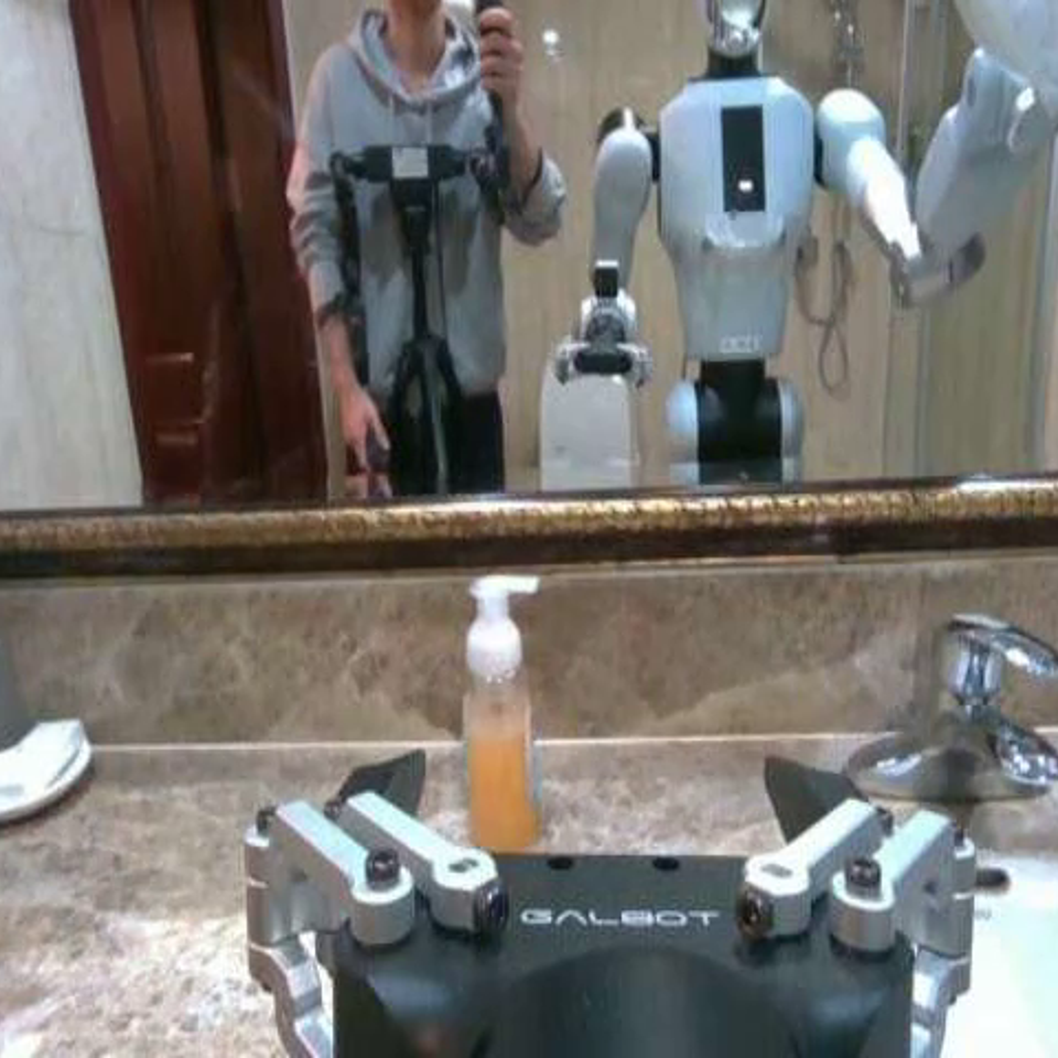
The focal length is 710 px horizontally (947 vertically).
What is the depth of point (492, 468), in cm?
132.0
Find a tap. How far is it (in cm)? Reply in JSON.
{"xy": [959, 750], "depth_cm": 43.3}
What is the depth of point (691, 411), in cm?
104.6
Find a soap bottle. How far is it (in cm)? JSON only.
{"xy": [503, 814], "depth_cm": 42.8}
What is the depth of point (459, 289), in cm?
123.3
